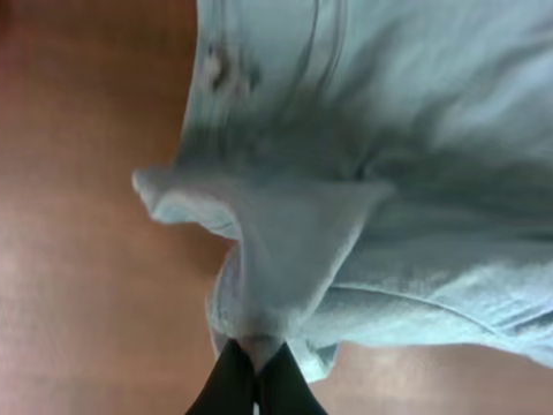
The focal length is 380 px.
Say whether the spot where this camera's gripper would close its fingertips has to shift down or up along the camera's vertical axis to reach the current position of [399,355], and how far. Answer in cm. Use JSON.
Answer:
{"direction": "down", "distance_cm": 7.1}

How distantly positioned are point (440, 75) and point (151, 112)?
0.509ft

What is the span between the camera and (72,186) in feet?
0.647

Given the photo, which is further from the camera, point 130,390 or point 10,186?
point 130,390

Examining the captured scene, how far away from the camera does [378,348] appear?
26.2cm

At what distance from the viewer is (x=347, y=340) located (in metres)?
0.251

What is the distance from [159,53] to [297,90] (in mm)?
73

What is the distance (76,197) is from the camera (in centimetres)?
19.9

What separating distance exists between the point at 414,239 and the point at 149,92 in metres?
0.166

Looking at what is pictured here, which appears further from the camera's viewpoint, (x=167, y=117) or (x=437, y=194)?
(x=437, y=194)

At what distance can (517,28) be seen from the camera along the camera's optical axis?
201 mm

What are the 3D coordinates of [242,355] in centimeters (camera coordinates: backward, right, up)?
(-7.4, -0.7, -2.9)

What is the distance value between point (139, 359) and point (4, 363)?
0.274 ft

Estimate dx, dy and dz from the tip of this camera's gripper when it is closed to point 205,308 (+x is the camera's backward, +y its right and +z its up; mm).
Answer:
(-134, -39, -28)

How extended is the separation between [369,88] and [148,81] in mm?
116

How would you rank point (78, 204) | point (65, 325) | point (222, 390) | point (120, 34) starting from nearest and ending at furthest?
point (222, 390) → point (120, 34) → point (78, 204) → point (65, 325)

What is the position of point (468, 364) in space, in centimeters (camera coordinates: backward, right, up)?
(-27.9, 14.1, -11.6)

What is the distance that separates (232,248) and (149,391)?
119mm

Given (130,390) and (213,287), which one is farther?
(130,390)

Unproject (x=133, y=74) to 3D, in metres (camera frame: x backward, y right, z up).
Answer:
(-0.184, -0.072, 0.067)

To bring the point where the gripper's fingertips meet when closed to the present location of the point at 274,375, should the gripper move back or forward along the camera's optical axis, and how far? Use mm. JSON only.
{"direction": "back", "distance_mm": 29}

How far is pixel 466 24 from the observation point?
0.648 feet

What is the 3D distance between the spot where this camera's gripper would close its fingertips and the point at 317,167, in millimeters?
130

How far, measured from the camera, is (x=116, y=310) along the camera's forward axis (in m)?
0.224

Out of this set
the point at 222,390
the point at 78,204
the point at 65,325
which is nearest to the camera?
the point at 222,390

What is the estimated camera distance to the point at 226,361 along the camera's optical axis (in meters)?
0.071

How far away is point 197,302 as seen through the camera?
23.0cm
